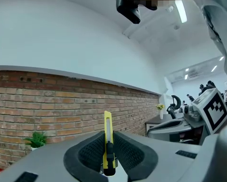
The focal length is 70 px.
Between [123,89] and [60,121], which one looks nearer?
[60,121]

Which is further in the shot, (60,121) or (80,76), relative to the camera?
(80,76)

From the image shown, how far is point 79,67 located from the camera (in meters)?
0.635

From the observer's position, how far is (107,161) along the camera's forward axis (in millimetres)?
83

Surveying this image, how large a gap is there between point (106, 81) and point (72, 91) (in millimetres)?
411

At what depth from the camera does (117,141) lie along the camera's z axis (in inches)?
3.57

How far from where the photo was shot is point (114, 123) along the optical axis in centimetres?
90.7

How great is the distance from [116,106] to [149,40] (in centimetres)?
294.5

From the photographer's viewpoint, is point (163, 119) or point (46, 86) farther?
point (163, 119)

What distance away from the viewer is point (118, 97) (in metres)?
1.087

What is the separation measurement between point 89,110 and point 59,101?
320mm

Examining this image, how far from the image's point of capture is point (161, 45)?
8.344 ft

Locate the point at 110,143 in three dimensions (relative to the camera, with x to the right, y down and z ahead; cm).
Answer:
(-0.4, 8.2, 9.6)

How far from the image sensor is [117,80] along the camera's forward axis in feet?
3.105

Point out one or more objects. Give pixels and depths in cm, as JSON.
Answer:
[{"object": "knife", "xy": [107, 143], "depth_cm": 9.5}]

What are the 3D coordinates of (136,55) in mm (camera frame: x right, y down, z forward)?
(575, -890, 1667)

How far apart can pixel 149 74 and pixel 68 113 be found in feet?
6.870

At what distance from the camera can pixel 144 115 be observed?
1.472 m
